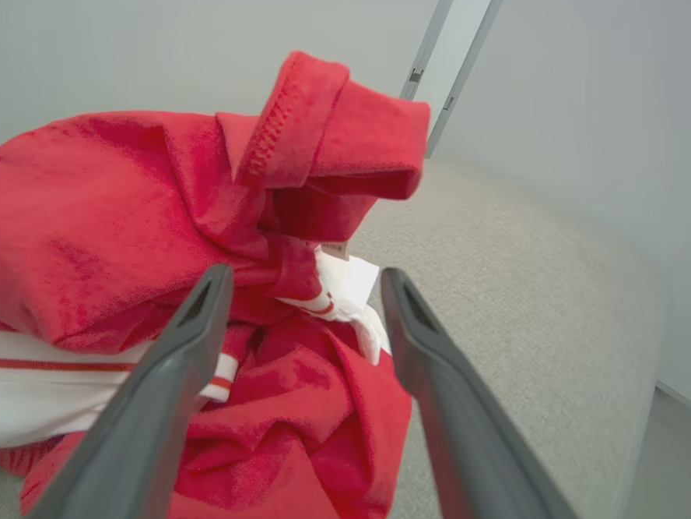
<question>Is it point <385, 72> or point <456, 277> that's farther from the camera?</question>
<answer>point <385, 72></answer>
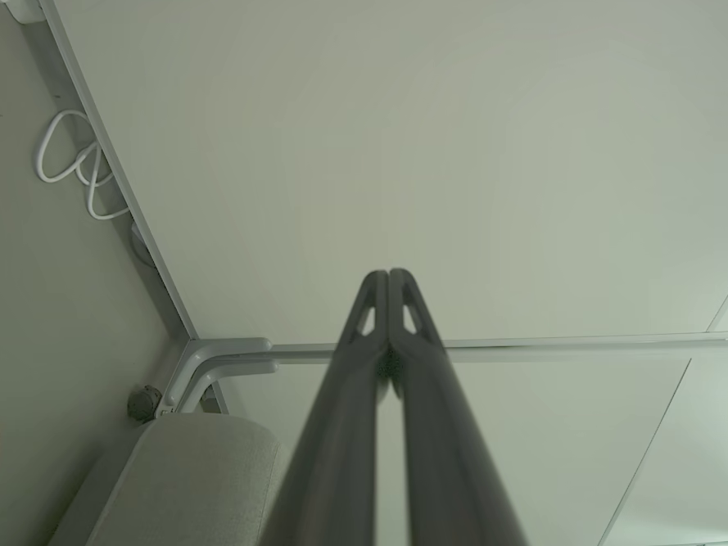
<question>Is it point <222, 392> or point <395, 257> that's farther from the camera?</question>
<answer>point <222, 392></answer>
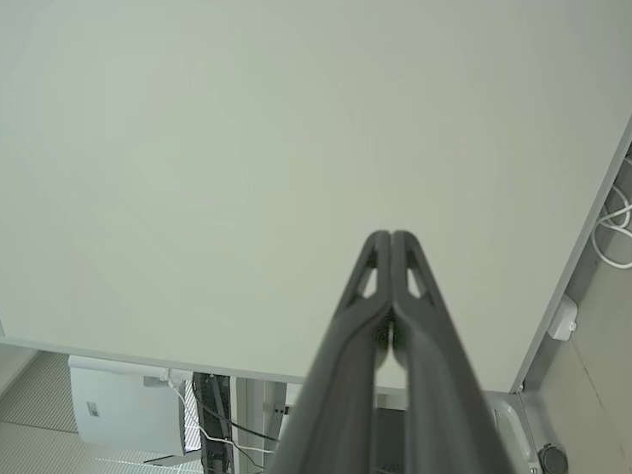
<question>Is it point <198, 367> or point <141, 152> that's farther from the camera?</question>
<answer>point <198, 367></answer>
